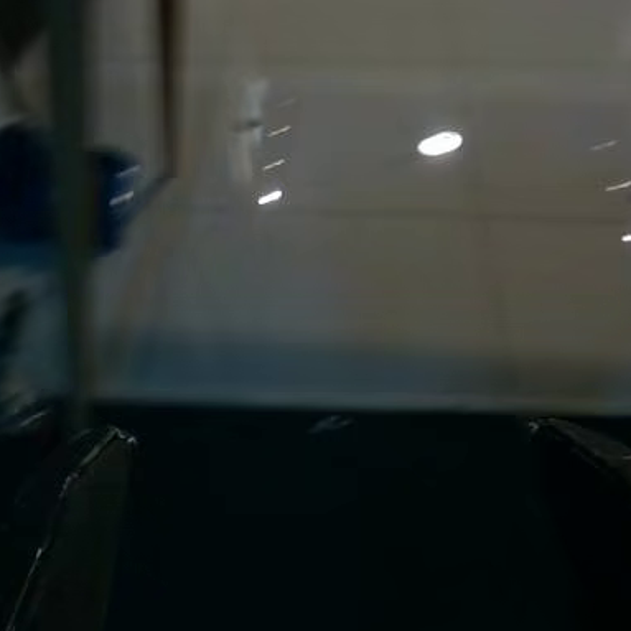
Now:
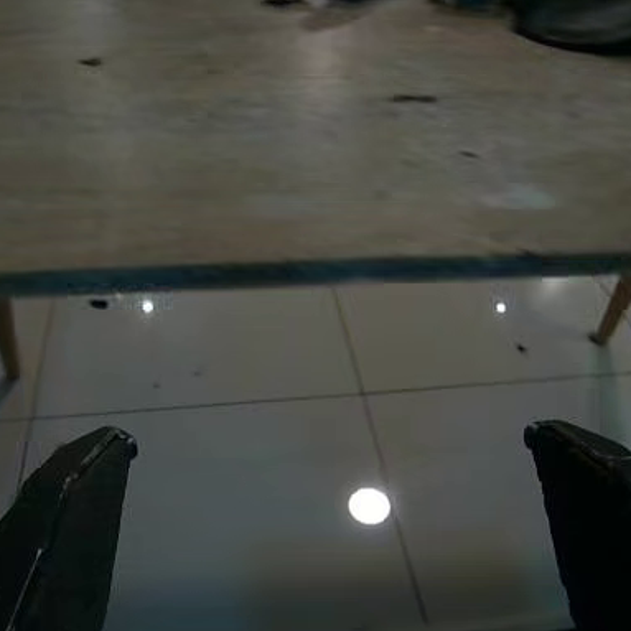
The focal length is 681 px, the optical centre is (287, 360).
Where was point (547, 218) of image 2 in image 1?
out of view
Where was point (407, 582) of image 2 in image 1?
[503, 364]
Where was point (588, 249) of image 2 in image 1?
out of view
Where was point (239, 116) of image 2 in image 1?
out of view
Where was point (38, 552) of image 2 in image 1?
on the gripper
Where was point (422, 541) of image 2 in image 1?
[521, 336]
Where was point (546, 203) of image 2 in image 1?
out of view
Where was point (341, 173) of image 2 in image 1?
out of view
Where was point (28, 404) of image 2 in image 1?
[183, 196]
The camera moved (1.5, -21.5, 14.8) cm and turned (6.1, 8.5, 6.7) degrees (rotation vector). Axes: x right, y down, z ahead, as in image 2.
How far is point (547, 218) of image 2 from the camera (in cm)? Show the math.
Match in image 1: out of view, so can't triangulate
Depth ~ 28.7 cm
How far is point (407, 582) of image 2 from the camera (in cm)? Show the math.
Match in image 1: (503, 364)
Lens distortion: small
Without the rotation = (503, 364) rotated by (-6.1, -8.5, -6.7) degrees = (400, 417)
Parallax in y = 417 - 582 = -165 px
Pixels from centre = 417 - 360 = 57 px
Depth = (focal length * move down - pixels from centre * move ahead) / parallax = (681 * (-21.5) - 57 * 14.8) / (-165) = (-14641.5 - 843.6) / (-165) = -15485.1 / (-165) = 93.8 cm
